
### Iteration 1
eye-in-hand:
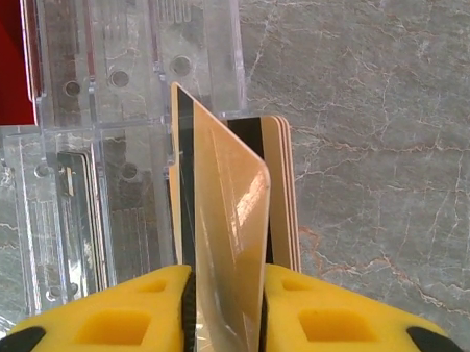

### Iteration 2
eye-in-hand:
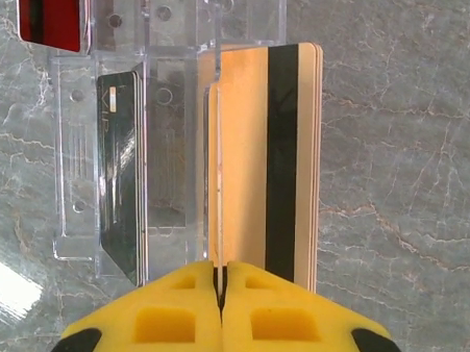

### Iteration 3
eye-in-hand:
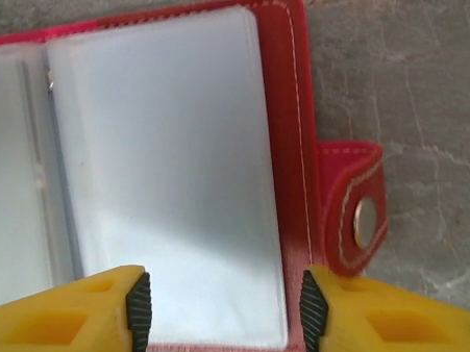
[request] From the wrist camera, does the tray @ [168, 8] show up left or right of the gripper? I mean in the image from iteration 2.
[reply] Left for the tray @ [168, 8].
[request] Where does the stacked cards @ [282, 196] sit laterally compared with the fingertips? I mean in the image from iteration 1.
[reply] My estimate is 0.016 m to the right.
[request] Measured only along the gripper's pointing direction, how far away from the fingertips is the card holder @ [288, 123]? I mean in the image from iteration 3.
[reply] 0.029 m along the approach axis.
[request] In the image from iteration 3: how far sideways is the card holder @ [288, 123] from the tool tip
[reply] Probably 0.016 m to the right.
